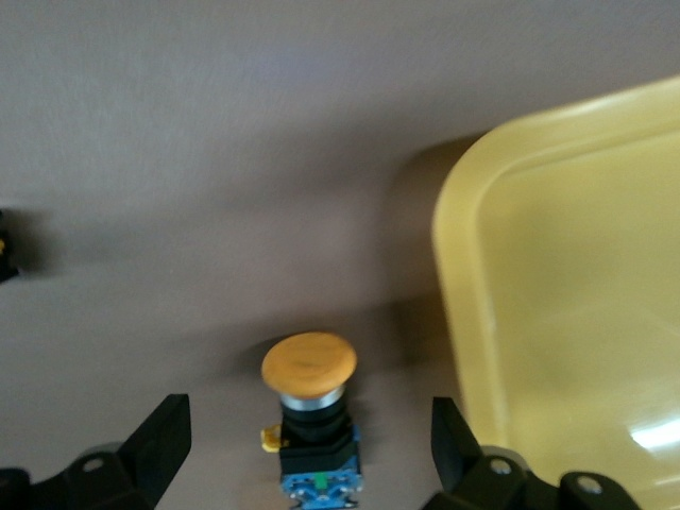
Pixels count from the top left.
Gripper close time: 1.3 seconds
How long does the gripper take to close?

The gripper takes 1.3 seconds to close.

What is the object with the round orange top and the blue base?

It is a mushroom-style push button switch.

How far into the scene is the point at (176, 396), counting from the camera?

The image puts the point at (176, 396) at a depth of 14.3 cm.

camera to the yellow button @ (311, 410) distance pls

The range from the camera to the yellow button @ (311, 410) is 16.7 cm.

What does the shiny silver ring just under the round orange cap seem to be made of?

It seems to be made of metal.

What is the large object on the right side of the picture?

It is a yellow tray or shallow bin with rounded corners.

